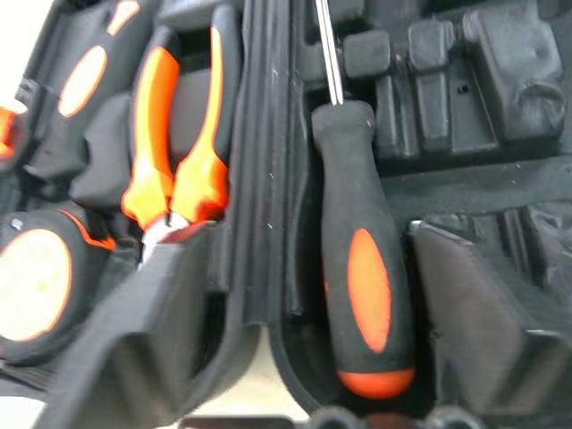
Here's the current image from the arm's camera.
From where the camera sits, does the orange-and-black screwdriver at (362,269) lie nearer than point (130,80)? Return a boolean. true
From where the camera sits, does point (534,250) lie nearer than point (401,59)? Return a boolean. true
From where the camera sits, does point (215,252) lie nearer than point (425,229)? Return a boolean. false
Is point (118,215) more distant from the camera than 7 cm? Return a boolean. true
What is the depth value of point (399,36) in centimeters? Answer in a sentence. The camera is separated from point (399,36) by 13.2 cm.
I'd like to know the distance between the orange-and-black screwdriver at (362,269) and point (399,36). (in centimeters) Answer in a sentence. The 3D distance between the orange-and-black screwdriver at (362,269) and point (399,36) comes to 9.2 cm.
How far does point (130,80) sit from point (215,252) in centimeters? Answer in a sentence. The direct distance between point (215,252) and point (130,80) works out to 10.6 cm.
